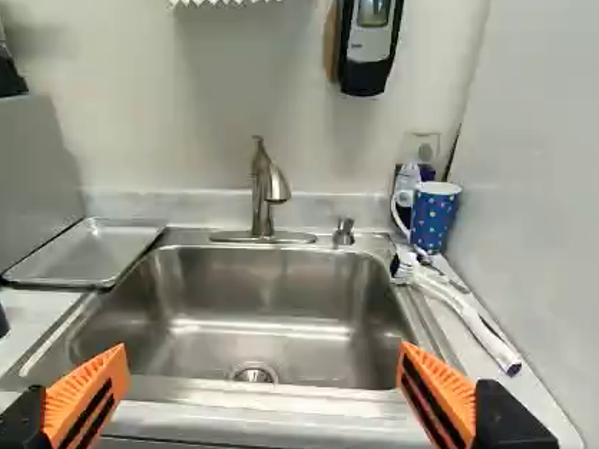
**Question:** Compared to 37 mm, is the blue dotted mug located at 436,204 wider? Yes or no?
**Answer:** Yes

